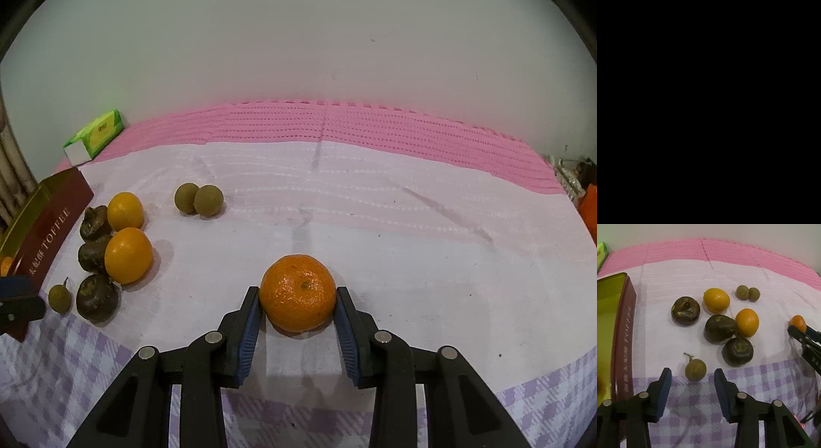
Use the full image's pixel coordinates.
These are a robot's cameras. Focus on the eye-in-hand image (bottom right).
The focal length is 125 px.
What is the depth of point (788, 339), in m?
0.177
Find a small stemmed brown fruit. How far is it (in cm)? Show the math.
Pixel: (695, 370)
Edges: (685, 367), (705, 366)
Size in the image = √((705 - 685)² + (367 - 366)²) = 20 px
Actual size ≈ 2.3 cm
Distance = focal length · actual size / size in the image = 125 · 2.3 / 20 = 14.4 cm
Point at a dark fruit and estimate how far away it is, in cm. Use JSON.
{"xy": [738, 351], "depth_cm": 14.2}
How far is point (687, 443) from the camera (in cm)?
11.3
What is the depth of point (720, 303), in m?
0.166
